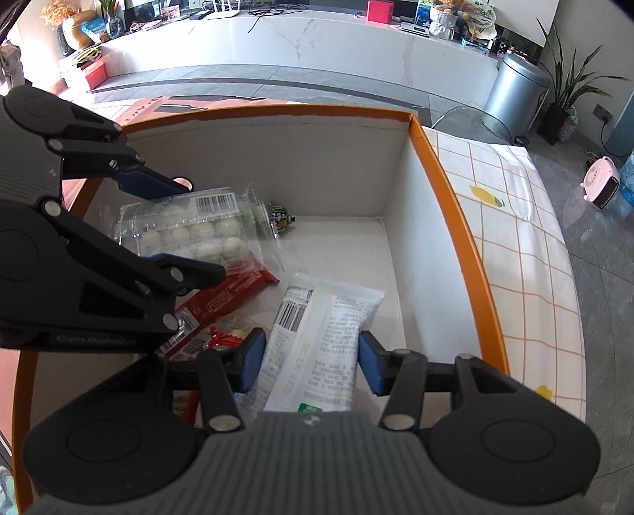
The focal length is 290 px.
Prompt: Give the depth of the surface at (443,71) relative to the camera. Give it in mm. No need to be exact.
Response: 1138 mm.

Prompt: Give the depth of the surface at (411,296) relative to the camera. Give it in mm. No need to be exact.
Response: 204 mm.

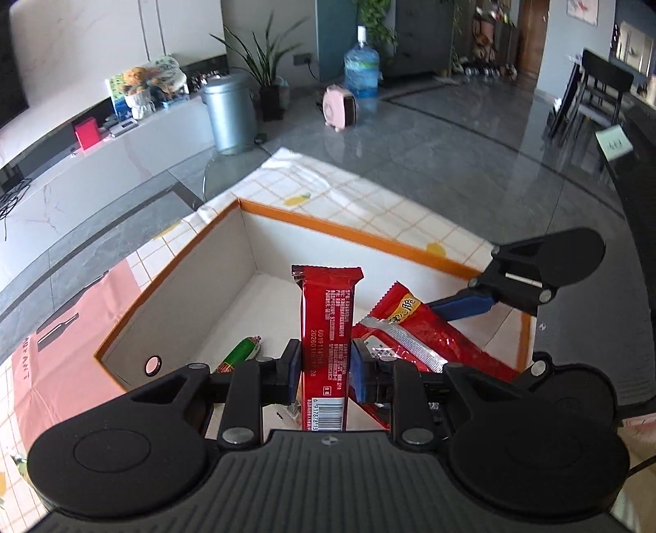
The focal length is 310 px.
Prompt: Give the depth of the surface at (163,44) relative to the camera. Give it in mm. No need to be exact.
Response: 1136 mm.

Prompt: Give the depth of the surface at (160,220) relative to the camera. Give it in mm. No need to be exact.
Response: 1137 mm.

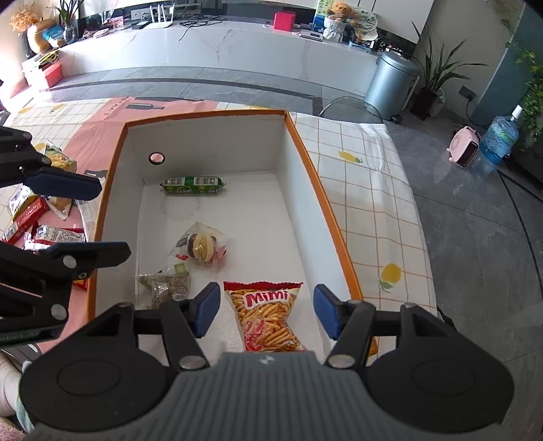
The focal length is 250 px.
Prompt: Give the depth of the surface at (145,201) relative to the camera. Give it in mm. No need to be exact.
Response: 340 mm.

Prompt: Give the depth of the surface at (237,10) relative to the camera. Give it in mm. No need to be exact.
Response: 1295 mm.

